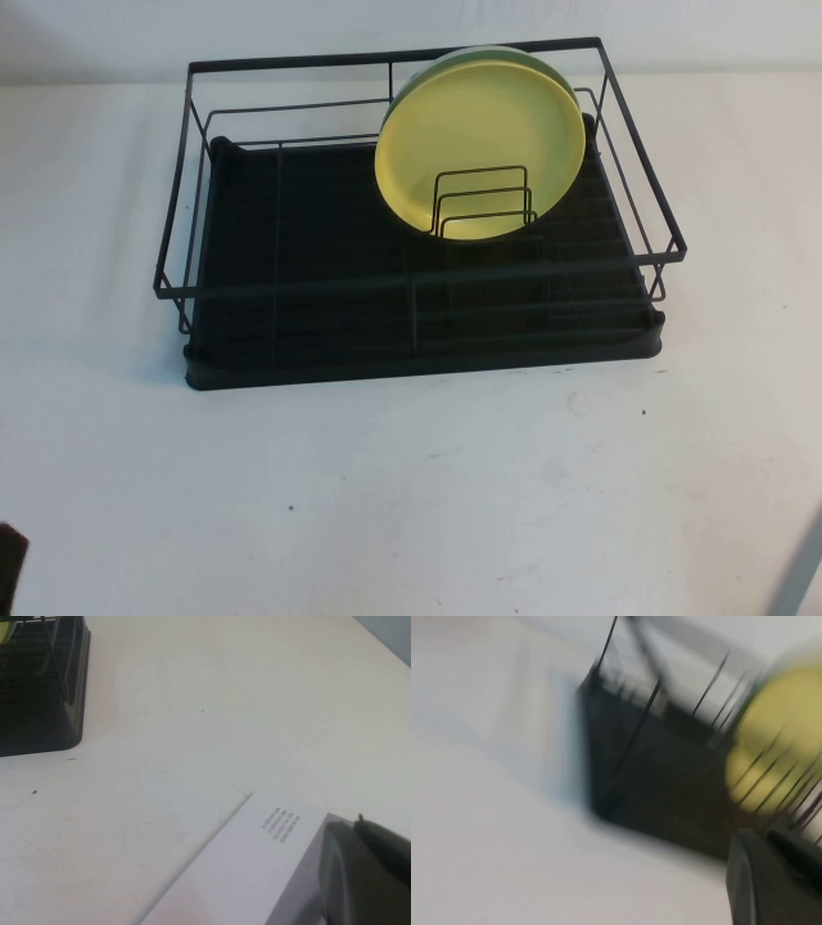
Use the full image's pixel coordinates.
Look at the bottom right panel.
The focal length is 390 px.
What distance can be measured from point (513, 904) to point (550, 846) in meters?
0.07

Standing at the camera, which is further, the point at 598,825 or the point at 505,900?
the point at 598,825

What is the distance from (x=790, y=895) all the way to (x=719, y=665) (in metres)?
0.76

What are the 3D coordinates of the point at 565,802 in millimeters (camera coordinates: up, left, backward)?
(-27, 47, -387)

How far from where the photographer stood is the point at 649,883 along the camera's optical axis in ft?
1.14

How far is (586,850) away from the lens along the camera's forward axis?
347 millimetres

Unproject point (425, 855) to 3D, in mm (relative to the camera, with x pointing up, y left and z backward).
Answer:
(-55, 129, -272)

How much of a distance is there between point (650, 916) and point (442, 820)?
181 millimetres

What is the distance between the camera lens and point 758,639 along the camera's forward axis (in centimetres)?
75.1

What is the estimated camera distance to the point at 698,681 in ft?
2.57

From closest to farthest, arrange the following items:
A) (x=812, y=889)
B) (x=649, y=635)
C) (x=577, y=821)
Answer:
(x=812, y=889), (x=577, y=821), (x=649, y=635)

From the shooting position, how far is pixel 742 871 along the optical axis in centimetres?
9.8

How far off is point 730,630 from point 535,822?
584 mm

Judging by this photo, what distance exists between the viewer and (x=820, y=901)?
0.237ft

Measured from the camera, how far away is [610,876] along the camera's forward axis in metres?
0.33

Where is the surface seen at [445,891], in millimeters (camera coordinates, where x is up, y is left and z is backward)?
(-75, 109, -257)

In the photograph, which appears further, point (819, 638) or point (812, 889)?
point (819, 638)

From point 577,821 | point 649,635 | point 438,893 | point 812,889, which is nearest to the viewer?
point 812,889

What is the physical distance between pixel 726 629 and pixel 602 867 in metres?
0.58

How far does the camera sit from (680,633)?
29.15 inches

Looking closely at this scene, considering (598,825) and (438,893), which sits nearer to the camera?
(438,893)

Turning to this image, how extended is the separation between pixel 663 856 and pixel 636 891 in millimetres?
61

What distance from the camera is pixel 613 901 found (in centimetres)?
31.2
